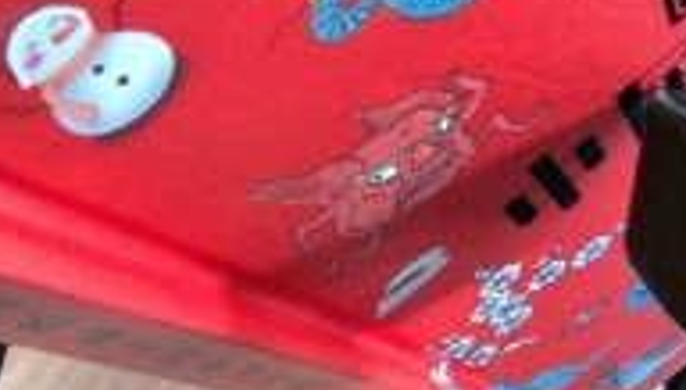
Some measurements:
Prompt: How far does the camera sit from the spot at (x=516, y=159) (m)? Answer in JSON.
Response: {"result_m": 0.113}

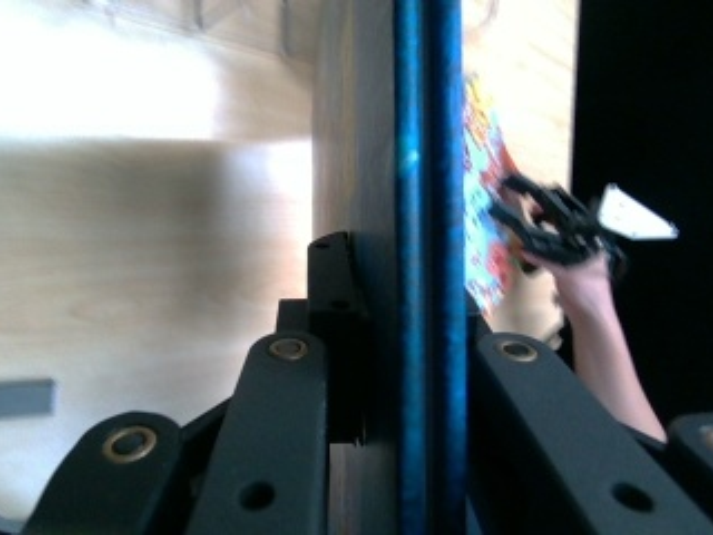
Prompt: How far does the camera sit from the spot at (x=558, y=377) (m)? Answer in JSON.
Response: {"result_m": 0.071}

